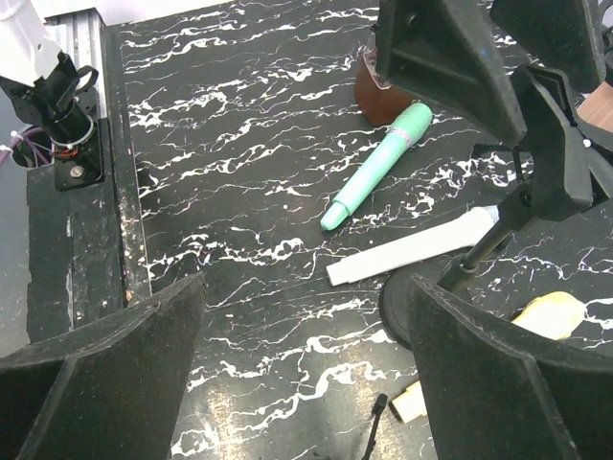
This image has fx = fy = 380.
the spot at pixel column 276, row 184 depth from viewpoint (inches):
21
the spot at pixel column 276, row 184 → the spot at pixel column 389, row 443 length (inches):
14
the spot at pixel column 134, row 82 camera range (inches):
25
distance from camera to the spot at pixel column 165, row 256 (inches):
19
sensor-to-spot at pixel column 205, row 208 distance (inches):
21
the spot at pixel column 205, row 208 ↔ the spot at pixel column 383, row 251 distance (inches):
10
closest to lens, the spot at pixel column 499, row 197 or the spot at pixel column 389, row 443:
spot at pixel column 389, row 443
the spot at pixel column 383, row 251 distance from lens (inches):
18
